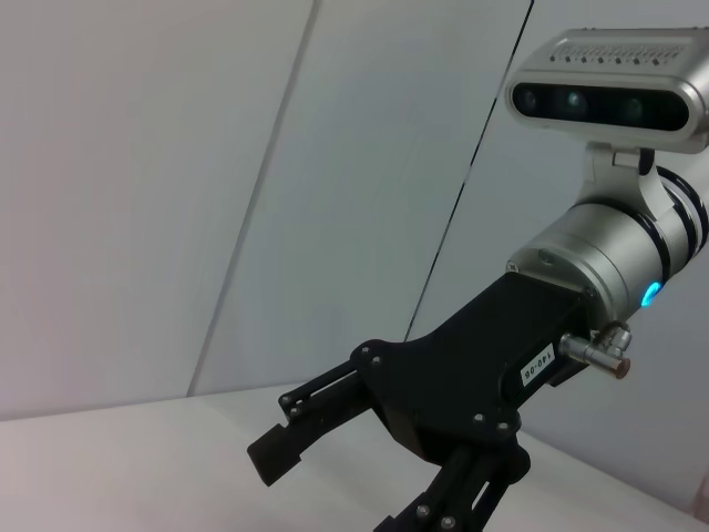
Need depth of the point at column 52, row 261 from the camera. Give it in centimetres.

Around 44.0 cm.

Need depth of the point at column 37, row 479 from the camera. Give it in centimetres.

Around 39.8 cm.

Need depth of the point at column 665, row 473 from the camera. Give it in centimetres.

Around 77.6 cm.

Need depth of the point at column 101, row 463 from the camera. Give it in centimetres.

Around 43.9 cm.

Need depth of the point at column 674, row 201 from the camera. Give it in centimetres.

Around 28.6 cm.

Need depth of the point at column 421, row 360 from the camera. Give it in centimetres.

Around 26.5 cm.

